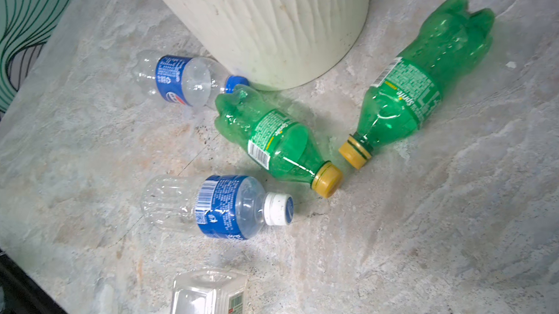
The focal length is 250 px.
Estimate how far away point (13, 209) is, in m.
0.414
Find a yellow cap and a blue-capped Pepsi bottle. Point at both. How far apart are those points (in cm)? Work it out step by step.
Yellow cap: at (328, 178), depth ≈ 22.9 cm
Blue-capped Pepsi bottle: at (225, 204), depth ≈ 23.1 cm
Difference across the image ≈ 9.8 cm
Depth difference = 23.1 - 22.9 = 0.2 cm
Distance = √(difference across the image² + depth difference²) = √(9.8² + 0.2²) = 9.8 cm
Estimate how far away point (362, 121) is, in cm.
24.1
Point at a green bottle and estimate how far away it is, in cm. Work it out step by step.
Location: (450, 45)
Opposite edges: (391, 62), (439, 102)
Apparent span = √((439 - 391)² + (102 - 62)²) = 62 px
Real span ≈ 5.4 cm
Depth = focal length × real span / apparent span = 250 × 5.4 / 62 = 21.8 cm
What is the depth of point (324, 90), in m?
0.305
